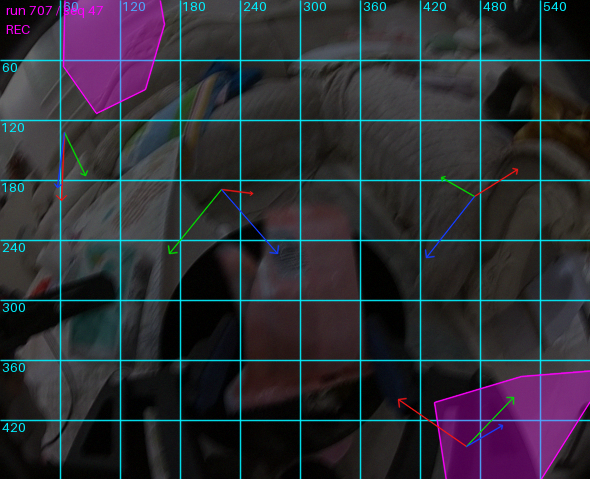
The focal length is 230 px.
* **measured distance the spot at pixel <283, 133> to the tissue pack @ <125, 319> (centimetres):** 101.8
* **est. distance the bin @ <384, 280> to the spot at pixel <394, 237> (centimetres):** 63.5
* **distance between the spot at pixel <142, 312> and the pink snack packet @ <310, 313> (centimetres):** 10.6
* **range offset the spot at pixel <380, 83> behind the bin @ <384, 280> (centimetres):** 41.2
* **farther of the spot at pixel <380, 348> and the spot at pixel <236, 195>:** spot at pixel <236, 195>
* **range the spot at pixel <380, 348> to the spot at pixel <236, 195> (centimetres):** 107.7
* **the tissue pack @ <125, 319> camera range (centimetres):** 10.1
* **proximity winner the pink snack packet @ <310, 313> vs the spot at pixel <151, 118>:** pink snack packet @ <310, 313>
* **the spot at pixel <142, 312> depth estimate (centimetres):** 11.7
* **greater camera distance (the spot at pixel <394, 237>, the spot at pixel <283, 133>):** spot at pixel <283, 133>
